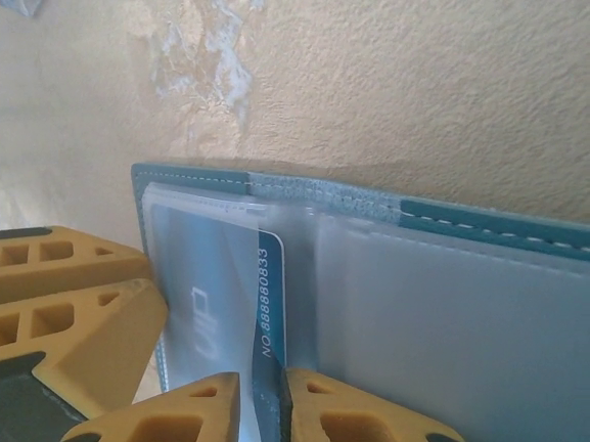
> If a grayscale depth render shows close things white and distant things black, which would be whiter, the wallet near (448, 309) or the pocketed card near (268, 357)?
The wallet.
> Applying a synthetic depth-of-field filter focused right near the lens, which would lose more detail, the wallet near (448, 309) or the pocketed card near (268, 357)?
The pocketed card.
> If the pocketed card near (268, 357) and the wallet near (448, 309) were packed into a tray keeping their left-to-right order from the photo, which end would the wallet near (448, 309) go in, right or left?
Right.
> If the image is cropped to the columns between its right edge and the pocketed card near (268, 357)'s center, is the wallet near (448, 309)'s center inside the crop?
Yes.
